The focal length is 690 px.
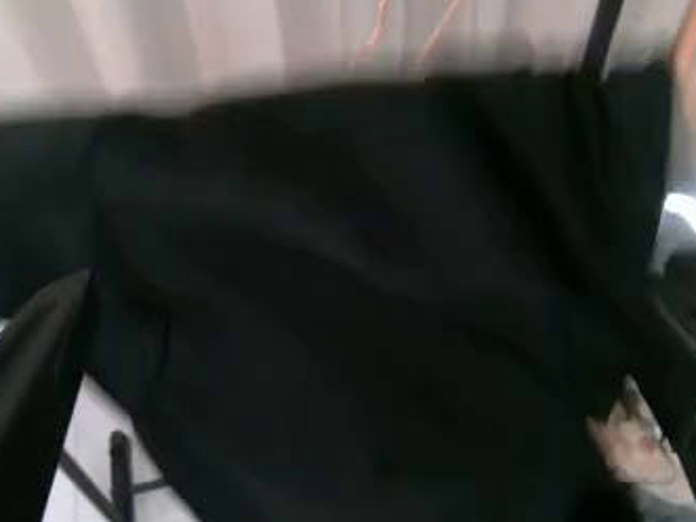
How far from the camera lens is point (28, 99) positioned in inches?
42.34

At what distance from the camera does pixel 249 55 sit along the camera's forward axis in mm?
1130

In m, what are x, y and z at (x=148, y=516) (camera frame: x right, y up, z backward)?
(-0.374, -0.480, -1.226)

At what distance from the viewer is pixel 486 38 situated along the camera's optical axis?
1.21 meters

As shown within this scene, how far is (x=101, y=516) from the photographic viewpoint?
48.18 inches

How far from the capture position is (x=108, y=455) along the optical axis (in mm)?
1300

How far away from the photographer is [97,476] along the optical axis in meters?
1.27

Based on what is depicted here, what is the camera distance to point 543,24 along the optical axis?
1235mm

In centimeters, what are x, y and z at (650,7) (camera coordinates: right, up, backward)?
(52.7, 44.1, -125.3)

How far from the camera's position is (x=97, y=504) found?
1078mm

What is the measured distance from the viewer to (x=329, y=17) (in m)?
1.12

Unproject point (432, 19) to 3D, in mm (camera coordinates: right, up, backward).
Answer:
(137, 395, -1165)
